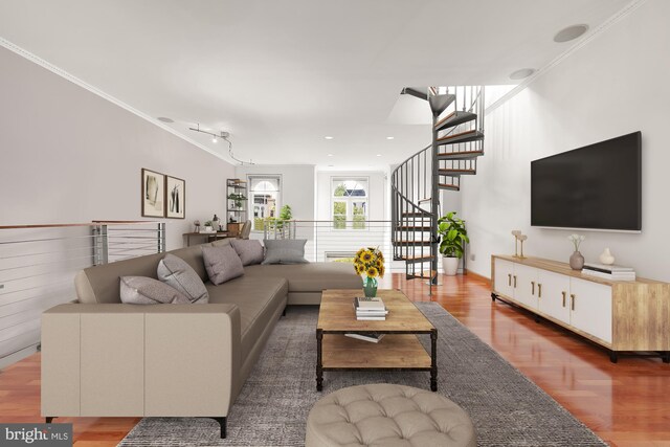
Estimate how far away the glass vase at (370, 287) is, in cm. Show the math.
Edges: (370, 276), (370, 298)
Physical size ≈ 16.8 cm
Size in pixels = 298 - 276 = 22 px
Focal length ≈ 330 px
Depth = focal length × physical size / size in pixels = 330 × 16.8 / 22 = 252.0 cm
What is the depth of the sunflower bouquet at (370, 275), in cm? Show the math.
Edges: (367, 247), (371, 297)
Physical size ≈ 39.8 cm
Size in pixels = √((371 - 367)² + (297 - 247)²) = 50 px
Depth = focal length × physical size / size in pixels = 330 × 39.8 / 50 = 262.7 cm
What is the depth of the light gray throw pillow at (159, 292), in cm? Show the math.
Edges: (120, 299), (189, 299)
Physical size ≈ 38.2 cm
Size in pixels = 189 - 120 = 69 px
Depth = focal length × physical size / size in pixels = 330 × 38.2 / 69 = 182.7 cm
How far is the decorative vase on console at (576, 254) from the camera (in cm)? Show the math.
Edges: (577, 233), (576, 270)
Physical size ≈ 34.1 cm
Size in pixels = √((577 - 576)² + (270 - 233)²) = 37 px
Depth = focal length × physical size / size in pixels = 330 × 34.1 / 37 = 304.1 cm
